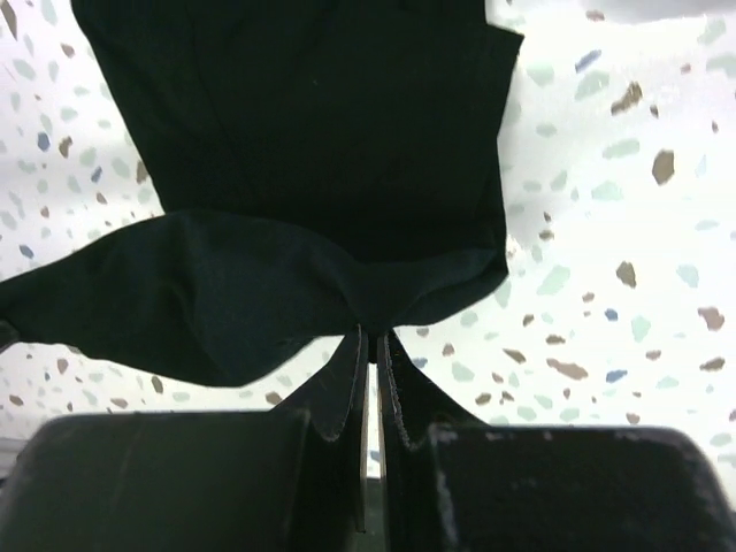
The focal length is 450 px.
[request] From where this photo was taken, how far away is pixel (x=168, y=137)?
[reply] 34.4 cm
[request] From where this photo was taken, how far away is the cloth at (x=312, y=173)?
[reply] 32.7 cm
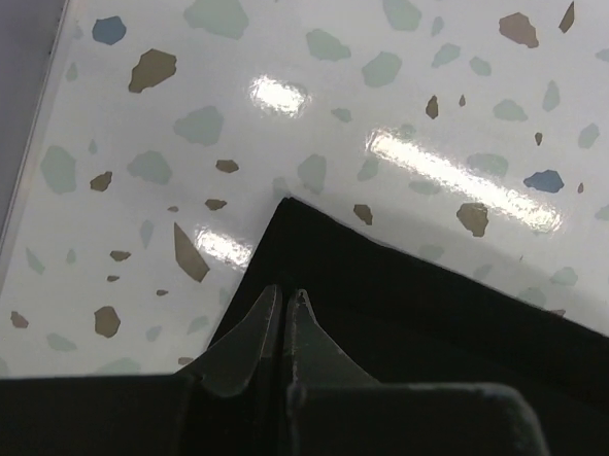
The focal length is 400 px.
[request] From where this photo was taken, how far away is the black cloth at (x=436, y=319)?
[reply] 21.4 cm
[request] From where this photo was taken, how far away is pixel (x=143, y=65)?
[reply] 18.7 cm
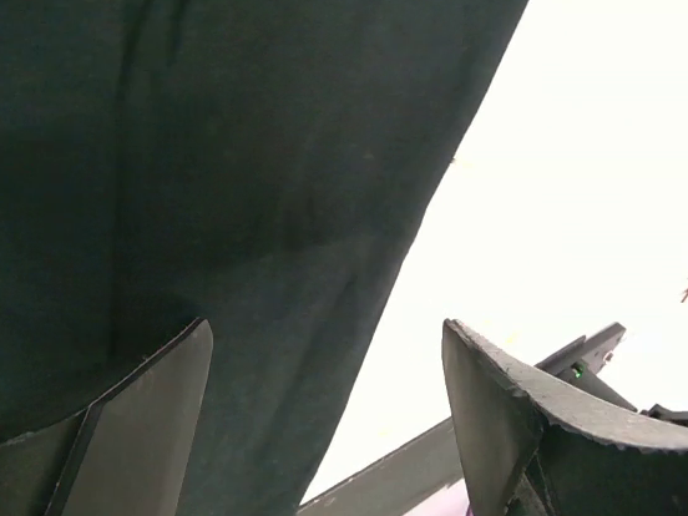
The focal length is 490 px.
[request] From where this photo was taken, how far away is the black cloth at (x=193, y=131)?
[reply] 11.7 cm
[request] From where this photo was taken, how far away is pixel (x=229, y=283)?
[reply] 15.0 cm
